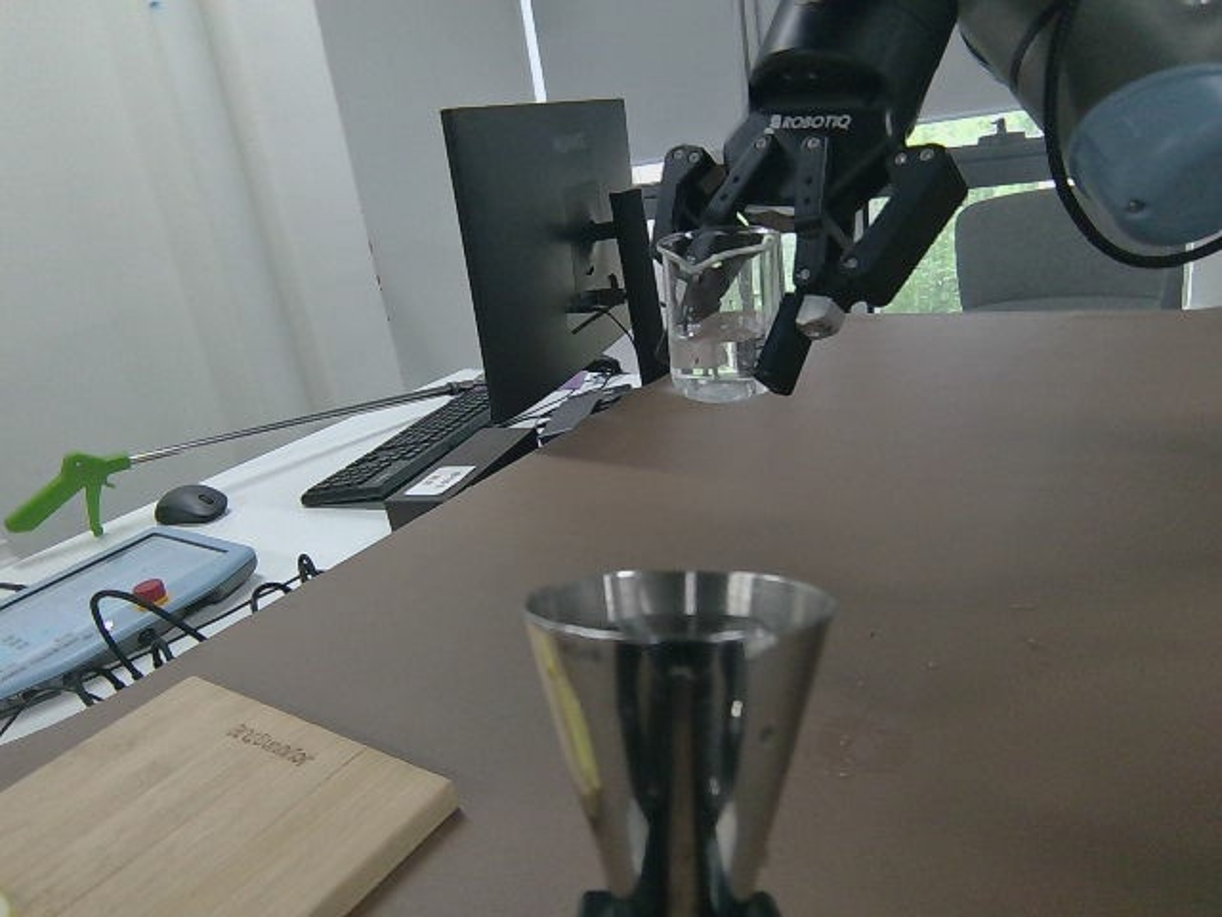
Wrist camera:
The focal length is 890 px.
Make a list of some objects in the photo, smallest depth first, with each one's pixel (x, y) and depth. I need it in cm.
1. wooden cutting board: [209, 799], 45.1 cm
2. black computer monitor: [556, 253], 105.5 cm
3. black box: [489, 449], 109.4 cm
4. green grabber tool: [88, 472], 117.4 cm
5. black computer mouse: [195, 503], 120.7 cm
6. black keyboard: [409, 453], 125.0 cm

